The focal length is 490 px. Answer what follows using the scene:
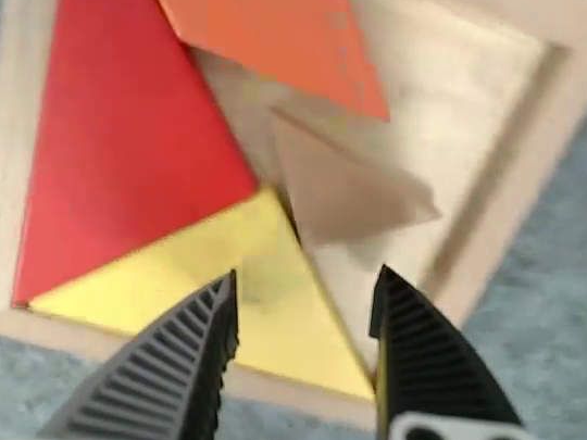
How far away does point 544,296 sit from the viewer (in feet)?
0.390

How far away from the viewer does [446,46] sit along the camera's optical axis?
0.092 m

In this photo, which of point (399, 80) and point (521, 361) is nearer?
point (399, 80)

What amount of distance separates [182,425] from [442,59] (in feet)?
0.261

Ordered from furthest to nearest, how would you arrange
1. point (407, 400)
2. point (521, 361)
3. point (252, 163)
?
point (521, 361) > point (252, 163) > point (407, 400)

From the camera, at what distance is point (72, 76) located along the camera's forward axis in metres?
0.092

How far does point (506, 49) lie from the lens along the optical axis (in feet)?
0.302

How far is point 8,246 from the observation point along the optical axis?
0.111m

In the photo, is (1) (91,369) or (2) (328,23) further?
(1) (91,369)

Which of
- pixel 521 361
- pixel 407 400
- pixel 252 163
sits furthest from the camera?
pixel 521 361

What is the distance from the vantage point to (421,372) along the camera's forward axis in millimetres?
89

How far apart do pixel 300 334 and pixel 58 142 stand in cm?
7.0

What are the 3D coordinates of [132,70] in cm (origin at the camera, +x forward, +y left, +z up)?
(9.1, 3.0, 2.8)

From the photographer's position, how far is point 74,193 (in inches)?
4.09

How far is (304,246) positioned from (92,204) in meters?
0.047

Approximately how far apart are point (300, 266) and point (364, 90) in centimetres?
4.2

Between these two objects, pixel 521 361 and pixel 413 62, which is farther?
pixel 521 361

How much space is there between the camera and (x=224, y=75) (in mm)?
96

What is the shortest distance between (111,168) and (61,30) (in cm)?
2.7

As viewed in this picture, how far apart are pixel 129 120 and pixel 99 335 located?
0.189ft

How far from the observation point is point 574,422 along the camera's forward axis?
0.144m

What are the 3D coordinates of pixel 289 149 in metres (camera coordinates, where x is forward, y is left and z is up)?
(0.100, 0.001, 0.014)

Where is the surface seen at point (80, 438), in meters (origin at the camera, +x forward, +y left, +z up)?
(0.077, 0.033, -0.034)
